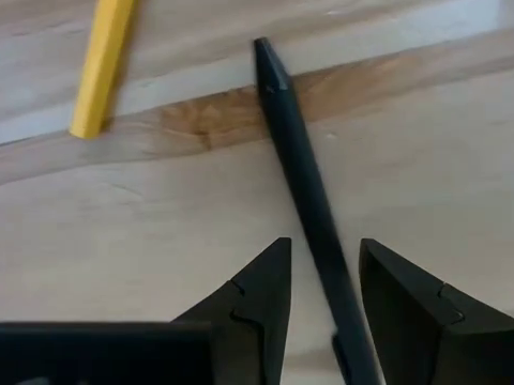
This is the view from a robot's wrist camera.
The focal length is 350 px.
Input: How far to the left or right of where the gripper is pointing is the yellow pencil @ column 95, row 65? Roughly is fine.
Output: left: 6 centimeters
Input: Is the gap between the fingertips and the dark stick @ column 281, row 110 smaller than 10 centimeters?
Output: yes
